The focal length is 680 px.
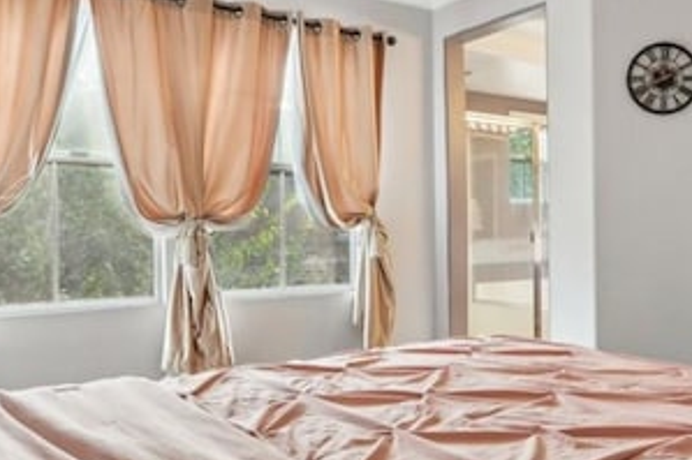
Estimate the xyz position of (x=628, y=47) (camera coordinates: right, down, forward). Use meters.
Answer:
(1.54, -1.00, 3.53)

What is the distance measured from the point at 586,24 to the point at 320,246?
2.04 meters

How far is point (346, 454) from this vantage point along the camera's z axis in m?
1.33

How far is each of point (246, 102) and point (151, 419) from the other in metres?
2.49

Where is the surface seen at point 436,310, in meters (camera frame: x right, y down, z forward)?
(0.64, 0.55, 4.64)

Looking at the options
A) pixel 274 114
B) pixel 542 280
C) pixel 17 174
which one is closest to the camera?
pixel 17 174

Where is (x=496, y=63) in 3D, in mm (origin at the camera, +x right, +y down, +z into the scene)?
(1293, -1416, 5672)

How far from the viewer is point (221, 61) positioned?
12.6ft

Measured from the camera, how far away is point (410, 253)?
14.9 ft

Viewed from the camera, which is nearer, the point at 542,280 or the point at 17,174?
the point at 17,174

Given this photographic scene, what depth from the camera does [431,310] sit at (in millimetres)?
4640

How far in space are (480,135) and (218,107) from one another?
265 cm

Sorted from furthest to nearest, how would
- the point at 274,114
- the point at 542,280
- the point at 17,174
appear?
the point at 542,280 > the point at 274,114 > the point at 17,174

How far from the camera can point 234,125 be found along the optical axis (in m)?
3.84

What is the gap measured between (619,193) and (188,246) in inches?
90.4

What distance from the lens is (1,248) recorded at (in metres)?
3.46

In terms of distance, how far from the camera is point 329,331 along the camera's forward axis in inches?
167

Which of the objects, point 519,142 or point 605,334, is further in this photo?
point 519,142

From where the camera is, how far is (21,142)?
10.9ft

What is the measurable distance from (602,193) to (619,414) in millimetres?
2347

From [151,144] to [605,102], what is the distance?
93.8 inches

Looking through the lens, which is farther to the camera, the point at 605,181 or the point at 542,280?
the point at 542,280

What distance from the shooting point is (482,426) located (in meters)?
1.42
